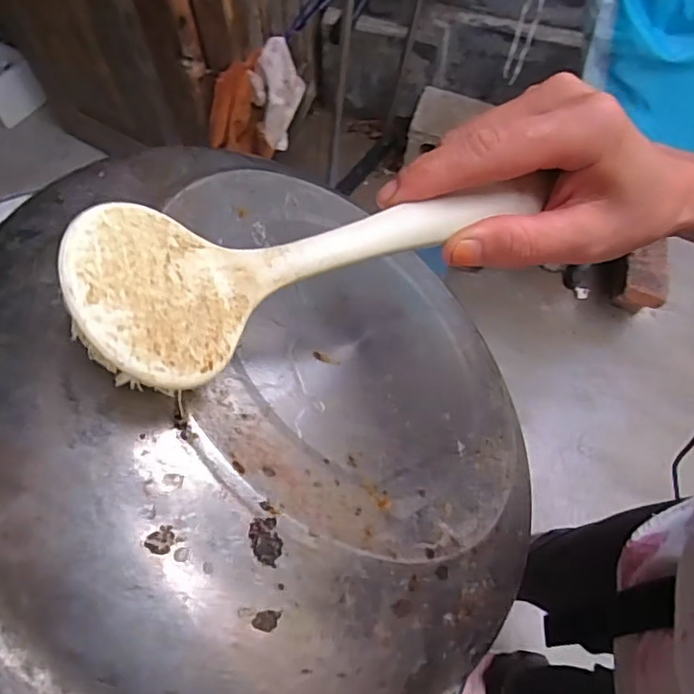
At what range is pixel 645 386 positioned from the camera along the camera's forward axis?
150.6 cm

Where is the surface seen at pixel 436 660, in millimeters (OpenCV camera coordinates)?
(33, 116, 217)

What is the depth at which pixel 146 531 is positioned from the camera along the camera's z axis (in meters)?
0.17

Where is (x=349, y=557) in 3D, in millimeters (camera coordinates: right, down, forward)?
(1, 72, 199)

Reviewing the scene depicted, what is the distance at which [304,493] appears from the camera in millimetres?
202

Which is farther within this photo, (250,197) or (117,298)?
(250,197)

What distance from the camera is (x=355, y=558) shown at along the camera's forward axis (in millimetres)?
201

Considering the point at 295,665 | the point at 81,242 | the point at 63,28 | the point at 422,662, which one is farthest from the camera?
the point at 63,28

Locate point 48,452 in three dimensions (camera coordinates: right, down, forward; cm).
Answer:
(-8.9, 3.1, 17.7)

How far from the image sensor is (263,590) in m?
0.18

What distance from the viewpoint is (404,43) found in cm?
159.7

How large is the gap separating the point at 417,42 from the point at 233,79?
23.80 inches

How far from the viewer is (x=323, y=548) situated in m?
0.20

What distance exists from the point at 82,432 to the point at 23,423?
18mm

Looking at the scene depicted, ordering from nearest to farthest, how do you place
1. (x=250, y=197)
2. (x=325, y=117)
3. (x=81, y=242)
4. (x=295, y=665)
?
(x=81, y=242) → (x=295, y=665) → (x=250, y=197) → (x=325, y=117)

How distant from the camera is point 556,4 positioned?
147.6cm

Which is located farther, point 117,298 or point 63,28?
point 63,28

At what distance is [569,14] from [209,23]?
3.146 feet

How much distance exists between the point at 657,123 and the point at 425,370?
1041mm

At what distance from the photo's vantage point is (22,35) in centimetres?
148.0

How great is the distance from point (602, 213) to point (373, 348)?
0.11 m

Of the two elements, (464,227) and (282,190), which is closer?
(464,227)

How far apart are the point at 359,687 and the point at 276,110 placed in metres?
1.20
